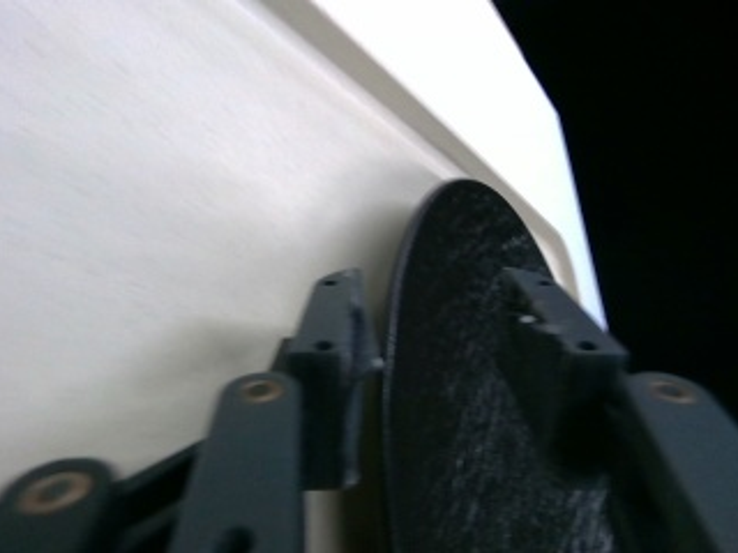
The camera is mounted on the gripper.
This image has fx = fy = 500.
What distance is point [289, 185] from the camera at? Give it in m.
about 0.143 m
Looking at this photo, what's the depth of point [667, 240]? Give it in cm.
about 103.4 cm
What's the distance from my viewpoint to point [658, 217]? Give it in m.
about 1.041 m
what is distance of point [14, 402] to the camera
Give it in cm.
about 7.7 cm
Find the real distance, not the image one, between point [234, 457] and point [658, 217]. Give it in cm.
about 118.1 cm
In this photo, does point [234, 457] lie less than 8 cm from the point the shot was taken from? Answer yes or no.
yes
